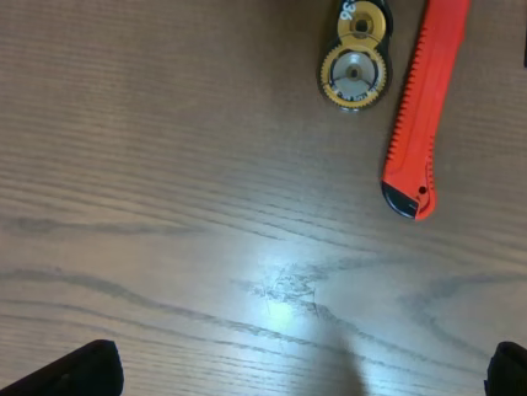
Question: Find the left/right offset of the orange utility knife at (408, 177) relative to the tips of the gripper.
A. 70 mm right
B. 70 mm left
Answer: A

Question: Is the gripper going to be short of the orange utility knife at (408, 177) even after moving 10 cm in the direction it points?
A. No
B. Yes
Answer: B

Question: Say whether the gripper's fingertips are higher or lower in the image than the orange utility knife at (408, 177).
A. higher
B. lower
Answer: B

